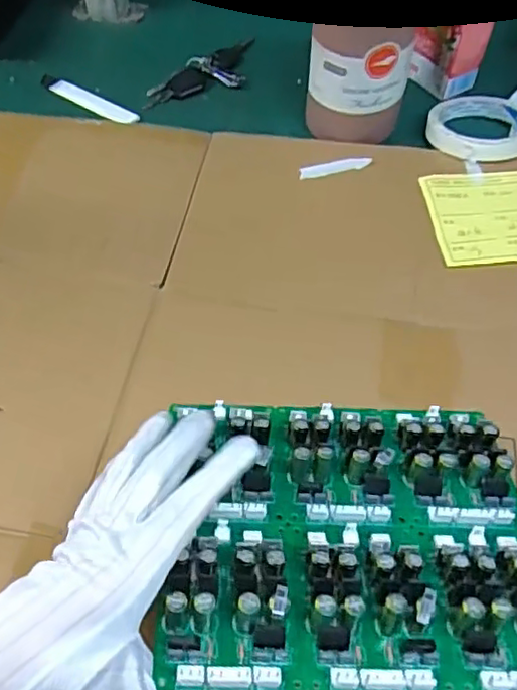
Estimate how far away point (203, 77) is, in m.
0.660
